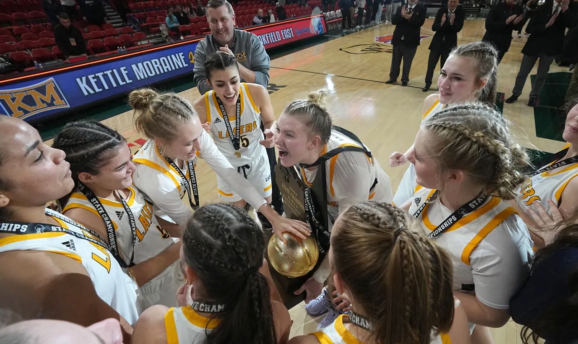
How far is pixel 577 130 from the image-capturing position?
1.57 metres

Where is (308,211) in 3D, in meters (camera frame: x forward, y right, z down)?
(1.78, 0.12, 0.25)

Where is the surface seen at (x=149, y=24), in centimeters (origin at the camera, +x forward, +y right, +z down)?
(984, -490, -518)

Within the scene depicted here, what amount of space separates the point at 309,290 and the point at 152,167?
1.36 metres

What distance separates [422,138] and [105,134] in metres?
1.55

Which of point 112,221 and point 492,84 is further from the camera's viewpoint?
point 492,84

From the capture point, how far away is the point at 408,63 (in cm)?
667

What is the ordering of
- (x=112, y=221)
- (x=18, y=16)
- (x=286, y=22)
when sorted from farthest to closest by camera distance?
(x=286, y=22), (x=18, y=16), (x=112, y=221)

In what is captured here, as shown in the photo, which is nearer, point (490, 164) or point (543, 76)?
point (490, 164)

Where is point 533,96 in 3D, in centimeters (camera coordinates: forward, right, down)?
(539, 471, -146)

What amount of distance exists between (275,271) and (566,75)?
8.94 meters

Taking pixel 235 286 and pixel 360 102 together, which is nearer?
pixel 235 286

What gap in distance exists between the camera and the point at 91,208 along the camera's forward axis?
1.36m

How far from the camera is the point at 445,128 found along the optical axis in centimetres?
122

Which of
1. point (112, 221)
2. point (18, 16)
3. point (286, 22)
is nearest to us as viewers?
point (112, 221)

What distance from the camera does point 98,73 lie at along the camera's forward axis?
5676mm

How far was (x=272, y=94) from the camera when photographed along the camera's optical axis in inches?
252

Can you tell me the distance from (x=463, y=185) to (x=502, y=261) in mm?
319

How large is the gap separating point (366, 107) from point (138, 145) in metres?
4.28

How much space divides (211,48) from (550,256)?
122 inches

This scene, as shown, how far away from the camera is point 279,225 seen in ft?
5.89

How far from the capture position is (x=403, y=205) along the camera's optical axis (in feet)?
5.98

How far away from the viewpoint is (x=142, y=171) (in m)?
1.71
